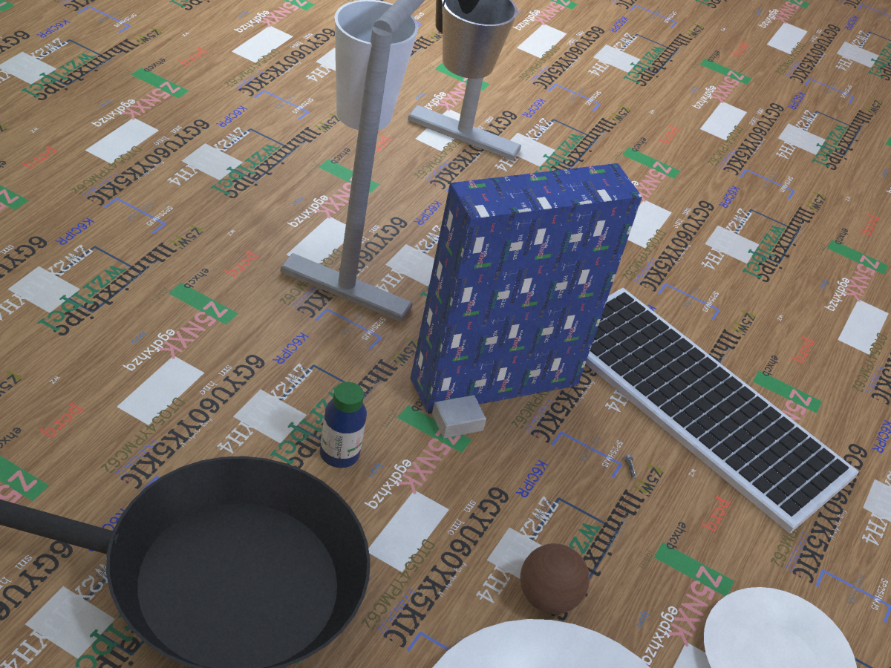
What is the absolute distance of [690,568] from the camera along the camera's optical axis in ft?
4.260

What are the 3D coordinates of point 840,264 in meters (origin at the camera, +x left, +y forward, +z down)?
(-0.528, 1.697, -0.093)

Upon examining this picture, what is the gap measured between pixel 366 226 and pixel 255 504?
18.21 inches

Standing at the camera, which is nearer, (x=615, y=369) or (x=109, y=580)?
(x=109, y=580)

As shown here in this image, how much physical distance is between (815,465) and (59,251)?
2.940 feet

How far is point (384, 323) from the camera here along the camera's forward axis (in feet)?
4.858

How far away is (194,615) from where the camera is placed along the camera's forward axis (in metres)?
1.165

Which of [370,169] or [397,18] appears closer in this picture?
[397,18]

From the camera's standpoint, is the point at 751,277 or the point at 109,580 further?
the point at 751,277

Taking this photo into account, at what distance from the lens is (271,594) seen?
1.193 meters

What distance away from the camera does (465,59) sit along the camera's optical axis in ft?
4.762

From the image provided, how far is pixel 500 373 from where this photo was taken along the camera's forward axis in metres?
1.386

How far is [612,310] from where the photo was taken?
1.533 meters

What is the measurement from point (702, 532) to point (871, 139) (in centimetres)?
86.6

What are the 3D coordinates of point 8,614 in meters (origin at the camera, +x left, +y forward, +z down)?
(0.392, 1.140, 0.252)

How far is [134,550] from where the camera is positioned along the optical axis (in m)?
1.188

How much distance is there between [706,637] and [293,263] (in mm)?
642
